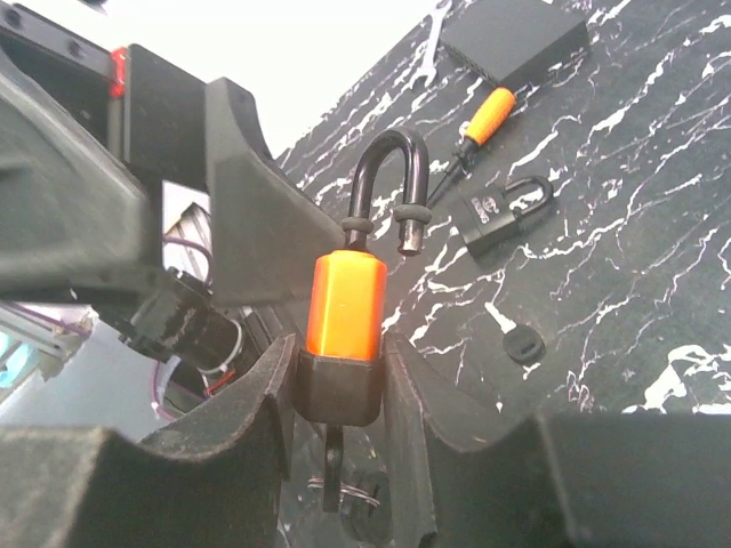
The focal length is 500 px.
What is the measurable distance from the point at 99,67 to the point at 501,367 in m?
0.316

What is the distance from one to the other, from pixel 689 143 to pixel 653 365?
0.190m

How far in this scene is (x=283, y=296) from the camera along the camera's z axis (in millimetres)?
186

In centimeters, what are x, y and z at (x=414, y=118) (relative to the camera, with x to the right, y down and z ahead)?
(5.8, -18.8, 60.1)

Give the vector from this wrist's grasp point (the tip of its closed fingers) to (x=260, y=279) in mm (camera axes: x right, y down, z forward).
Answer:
(-28, -17, 43)

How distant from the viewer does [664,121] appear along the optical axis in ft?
1.374

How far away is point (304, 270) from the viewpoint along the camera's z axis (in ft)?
0.598

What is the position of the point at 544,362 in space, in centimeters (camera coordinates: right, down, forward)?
(12.9, 6.4, 36.1)

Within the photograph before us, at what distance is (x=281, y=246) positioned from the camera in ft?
0.615

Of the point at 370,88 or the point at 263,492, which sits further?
the point at 370,88

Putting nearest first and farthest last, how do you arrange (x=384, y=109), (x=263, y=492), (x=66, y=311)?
1. (x=263, y=492)
2. (x=384, y=109)
3. (x=66, y=311)

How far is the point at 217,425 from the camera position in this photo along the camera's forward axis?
0.077m

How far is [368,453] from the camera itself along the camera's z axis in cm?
39.6

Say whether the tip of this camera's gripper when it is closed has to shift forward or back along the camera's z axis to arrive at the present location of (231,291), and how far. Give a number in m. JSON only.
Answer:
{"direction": "forward", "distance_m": 0.050}

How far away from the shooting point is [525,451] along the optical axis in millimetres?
39

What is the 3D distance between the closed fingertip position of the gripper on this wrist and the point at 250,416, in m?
0.068

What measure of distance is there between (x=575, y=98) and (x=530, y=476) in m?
0.518

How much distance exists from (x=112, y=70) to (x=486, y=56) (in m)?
0.463

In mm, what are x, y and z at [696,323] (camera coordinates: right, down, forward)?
(213, 32, 323)

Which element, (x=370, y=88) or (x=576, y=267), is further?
(x=370, y=88)

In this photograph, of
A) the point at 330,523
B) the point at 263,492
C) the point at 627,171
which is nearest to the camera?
the point at 263,492

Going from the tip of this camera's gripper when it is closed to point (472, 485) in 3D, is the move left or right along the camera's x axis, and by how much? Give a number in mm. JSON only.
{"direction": "right", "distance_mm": 24}

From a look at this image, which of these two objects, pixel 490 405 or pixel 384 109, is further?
pixel 384 109

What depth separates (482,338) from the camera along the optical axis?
1.300ft

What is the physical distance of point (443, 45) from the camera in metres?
0.631

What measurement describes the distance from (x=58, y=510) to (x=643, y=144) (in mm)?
476

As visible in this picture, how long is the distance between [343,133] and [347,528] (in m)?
0.484
